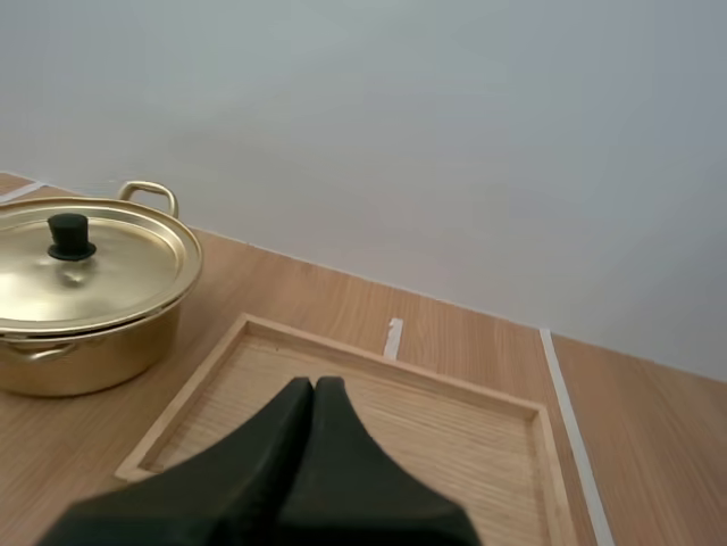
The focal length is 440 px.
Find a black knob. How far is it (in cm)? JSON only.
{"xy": [69, 228], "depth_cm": 28.1}
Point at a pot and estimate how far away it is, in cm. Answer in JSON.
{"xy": [99, 273], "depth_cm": 29.0}
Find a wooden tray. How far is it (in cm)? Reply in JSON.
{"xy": [478, 444], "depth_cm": 32.4}
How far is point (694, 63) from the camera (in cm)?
34.8
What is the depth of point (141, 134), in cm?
46.7
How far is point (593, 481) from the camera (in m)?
0.327
